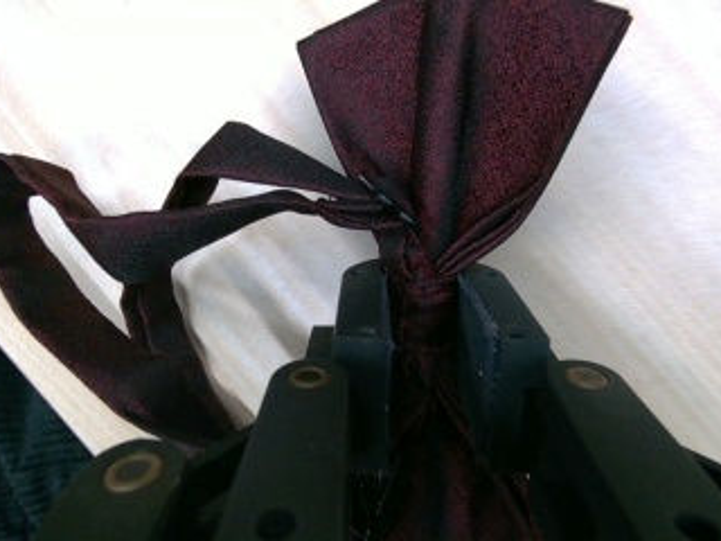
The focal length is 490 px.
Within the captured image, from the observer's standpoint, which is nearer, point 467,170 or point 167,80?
point 467,170

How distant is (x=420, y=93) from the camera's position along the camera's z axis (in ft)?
0.27

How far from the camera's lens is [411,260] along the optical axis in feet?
0.29

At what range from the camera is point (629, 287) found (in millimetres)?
121

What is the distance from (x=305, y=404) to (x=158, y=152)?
0.322 feet

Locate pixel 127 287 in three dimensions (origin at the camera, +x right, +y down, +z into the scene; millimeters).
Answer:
(-57, 4, 122)

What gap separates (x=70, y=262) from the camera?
0.13 meters

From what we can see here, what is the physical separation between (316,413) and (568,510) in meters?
0.03

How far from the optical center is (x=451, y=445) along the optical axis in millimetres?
84

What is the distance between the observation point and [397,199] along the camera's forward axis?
0.09m

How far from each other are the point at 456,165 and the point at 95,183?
0.11 meters

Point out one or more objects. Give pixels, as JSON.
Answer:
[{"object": "dark maroon satin bow tie", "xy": [463, 102]}]

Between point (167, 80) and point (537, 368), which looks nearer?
point (537, 368)

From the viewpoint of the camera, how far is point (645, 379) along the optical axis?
0.403ft

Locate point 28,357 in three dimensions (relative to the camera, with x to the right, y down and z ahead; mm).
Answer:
(-99, 26, 148)

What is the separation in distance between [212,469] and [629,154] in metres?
0.11

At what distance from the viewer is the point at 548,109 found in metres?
0.08

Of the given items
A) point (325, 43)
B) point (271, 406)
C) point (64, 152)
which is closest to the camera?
point (271, 406)
